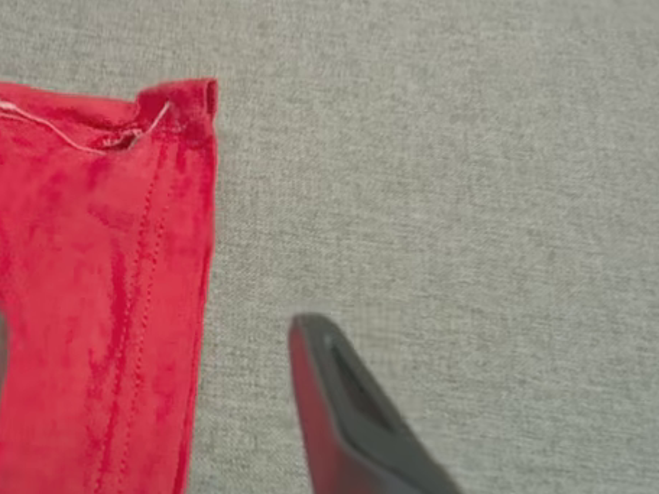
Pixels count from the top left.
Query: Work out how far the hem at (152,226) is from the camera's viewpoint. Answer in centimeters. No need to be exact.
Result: Somewhere near 18 cm.
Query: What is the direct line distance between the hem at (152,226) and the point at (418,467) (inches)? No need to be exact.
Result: Approximately 4 in.
